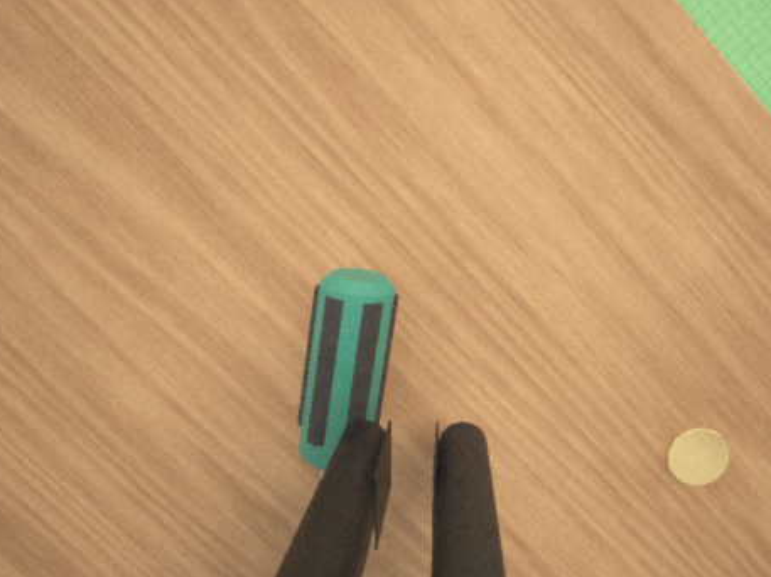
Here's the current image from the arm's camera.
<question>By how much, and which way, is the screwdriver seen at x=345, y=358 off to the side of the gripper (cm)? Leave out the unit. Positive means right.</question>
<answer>-1.9</answer>
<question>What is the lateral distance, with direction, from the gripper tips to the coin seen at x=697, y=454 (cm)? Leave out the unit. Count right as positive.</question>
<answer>9.2</answer>
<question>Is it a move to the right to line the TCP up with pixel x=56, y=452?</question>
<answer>No</answer>
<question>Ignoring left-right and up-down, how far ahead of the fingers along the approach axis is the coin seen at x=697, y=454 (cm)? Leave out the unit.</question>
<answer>2.1</answer>
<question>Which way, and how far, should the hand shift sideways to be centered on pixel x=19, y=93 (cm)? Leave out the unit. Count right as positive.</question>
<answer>-12.4</answer>
